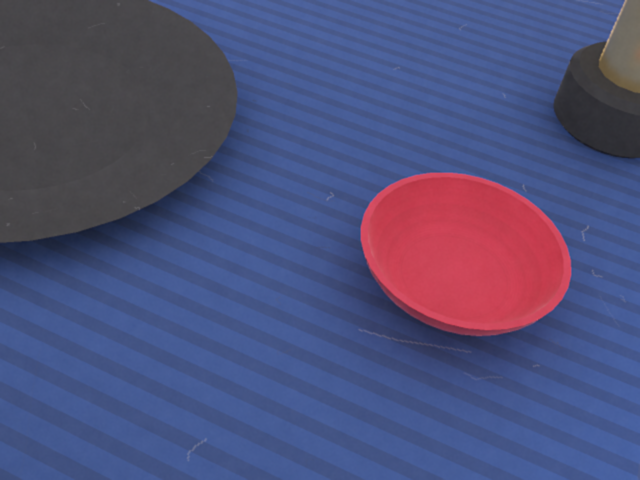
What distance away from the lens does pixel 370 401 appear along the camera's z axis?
285mm

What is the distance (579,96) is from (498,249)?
0.373ft

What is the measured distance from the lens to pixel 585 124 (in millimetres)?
400

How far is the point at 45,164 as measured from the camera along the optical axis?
350 millimetres

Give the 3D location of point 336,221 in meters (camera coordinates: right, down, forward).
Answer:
(0.008, -0.009, 0.350)

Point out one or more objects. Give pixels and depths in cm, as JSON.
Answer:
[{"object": "bowl", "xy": [464, 253], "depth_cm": 33.9}]

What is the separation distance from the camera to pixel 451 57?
458 mm

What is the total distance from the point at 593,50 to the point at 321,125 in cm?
15.8

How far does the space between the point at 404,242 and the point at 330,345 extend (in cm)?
6.5

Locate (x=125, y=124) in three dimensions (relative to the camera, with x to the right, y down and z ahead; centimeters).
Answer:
(-9.8, -5.8, 37.6)

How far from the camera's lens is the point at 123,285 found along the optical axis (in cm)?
31.1

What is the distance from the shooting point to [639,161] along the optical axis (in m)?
0.406

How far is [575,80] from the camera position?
0.398 meters

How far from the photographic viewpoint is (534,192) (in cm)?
37.9

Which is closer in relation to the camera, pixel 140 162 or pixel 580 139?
pixel 140 162

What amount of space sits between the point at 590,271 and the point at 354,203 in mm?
115

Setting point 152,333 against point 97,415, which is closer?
point 97,415

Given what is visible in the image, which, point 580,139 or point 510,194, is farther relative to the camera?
point 580,139
